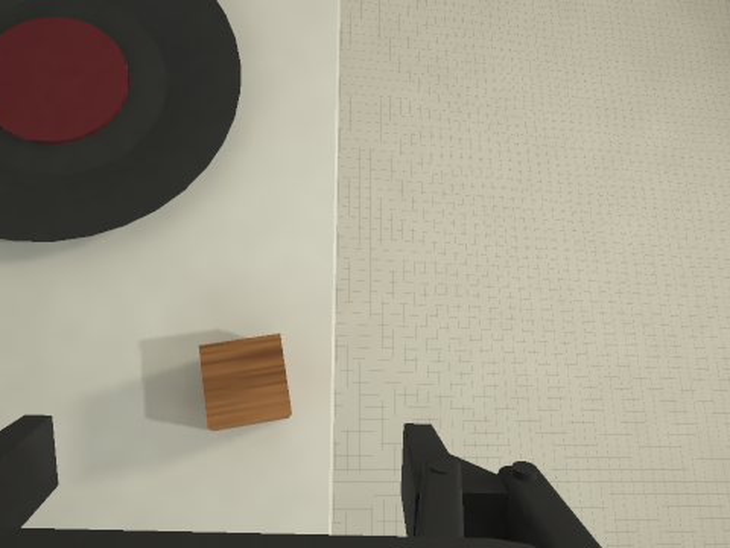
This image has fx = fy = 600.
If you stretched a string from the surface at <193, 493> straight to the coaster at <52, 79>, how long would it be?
26.4 centimeters
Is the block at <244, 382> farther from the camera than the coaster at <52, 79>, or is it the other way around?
the coaster
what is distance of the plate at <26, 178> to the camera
34.9 centimeters
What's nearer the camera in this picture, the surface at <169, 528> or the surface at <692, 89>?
the surface at <169, 528>
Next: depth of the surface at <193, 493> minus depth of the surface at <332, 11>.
-10.3 centimeters
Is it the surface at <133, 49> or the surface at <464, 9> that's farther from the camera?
the surface at <464, 9>
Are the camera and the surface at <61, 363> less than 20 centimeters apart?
no
